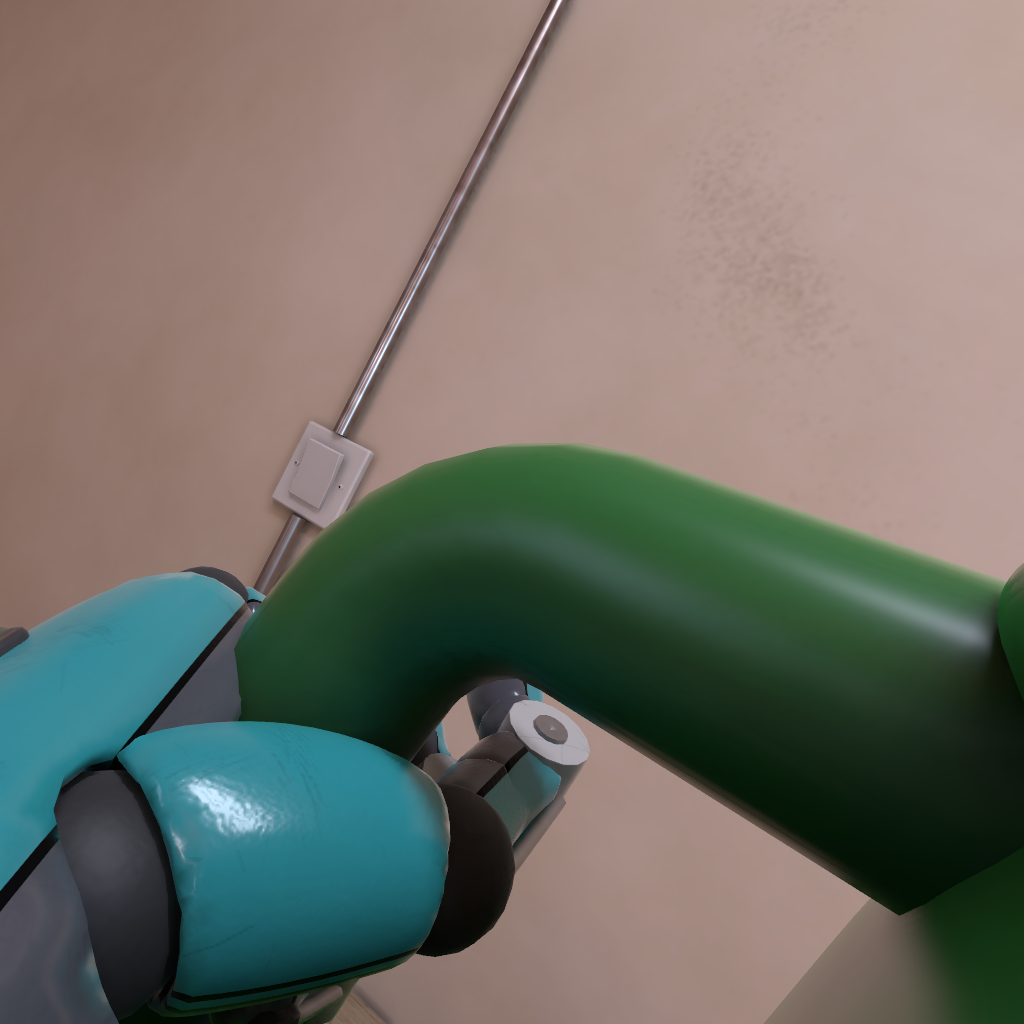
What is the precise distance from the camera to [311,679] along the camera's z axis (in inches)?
2.67

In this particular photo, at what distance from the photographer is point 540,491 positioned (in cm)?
6.1

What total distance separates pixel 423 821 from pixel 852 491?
518mm

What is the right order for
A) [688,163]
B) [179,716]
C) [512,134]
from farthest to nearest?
[512,134], [688,163], [179,716]

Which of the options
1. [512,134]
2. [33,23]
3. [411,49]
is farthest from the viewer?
[33,23]

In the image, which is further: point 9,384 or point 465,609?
point 9,384

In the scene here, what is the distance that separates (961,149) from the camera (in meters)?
0.536

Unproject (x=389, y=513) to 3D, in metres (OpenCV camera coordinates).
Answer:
(-0.011, 0.000, 0.068)

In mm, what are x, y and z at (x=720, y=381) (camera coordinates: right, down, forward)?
(162, -101, 573)

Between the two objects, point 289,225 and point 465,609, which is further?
point 289,225

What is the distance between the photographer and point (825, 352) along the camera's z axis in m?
0.545

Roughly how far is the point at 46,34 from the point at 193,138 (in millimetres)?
457

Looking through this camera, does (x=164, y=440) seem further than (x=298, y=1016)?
Yes

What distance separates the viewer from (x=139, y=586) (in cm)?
7.7

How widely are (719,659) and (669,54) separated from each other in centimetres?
74.6

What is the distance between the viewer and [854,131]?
572mm

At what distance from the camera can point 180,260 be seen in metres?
0.876

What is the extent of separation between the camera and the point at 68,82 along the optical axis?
41.98 inches

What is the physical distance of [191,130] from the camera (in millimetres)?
921

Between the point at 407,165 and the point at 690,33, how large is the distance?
11.53 inches

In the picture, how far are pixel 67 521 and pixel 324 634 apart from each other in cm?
93.5

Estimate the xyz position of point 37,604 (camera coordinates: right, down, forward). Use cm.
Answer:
(-54.6, 10.6, 84.9)
